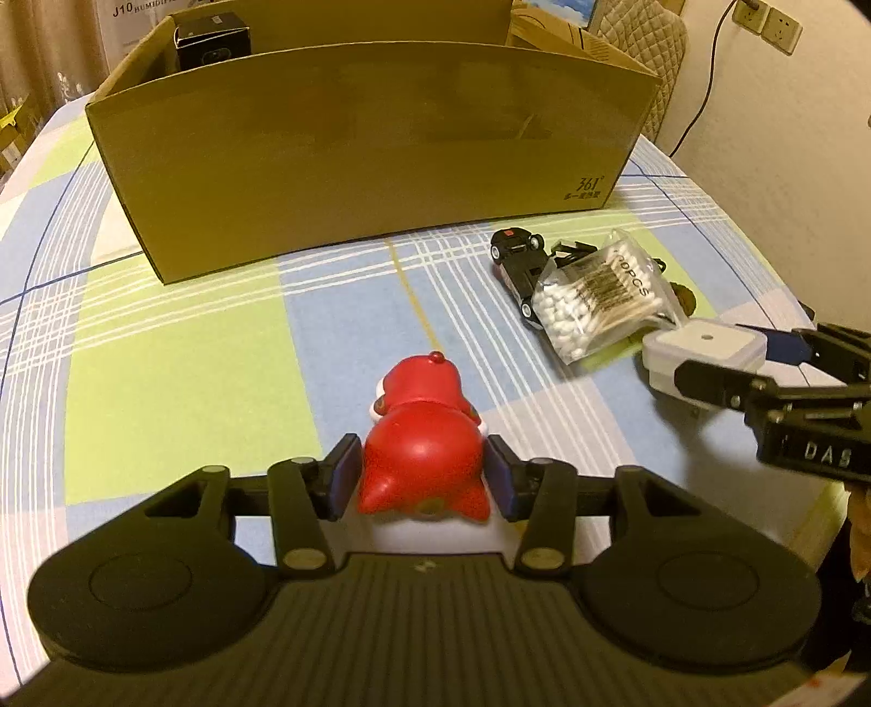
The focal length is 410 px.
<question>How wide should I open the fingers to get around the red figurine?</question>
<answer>0.039 m.</answer>
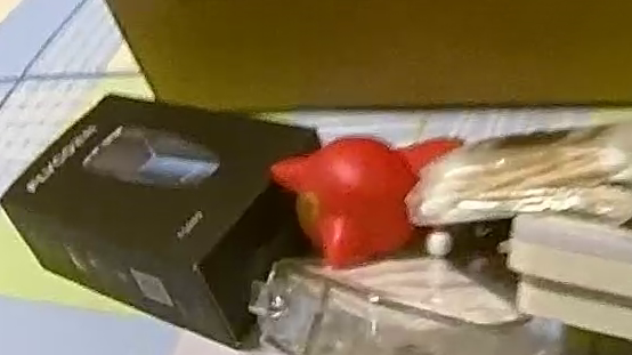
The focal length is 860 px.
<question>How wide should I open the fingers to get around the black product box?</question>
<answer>0.086 m.</answer>
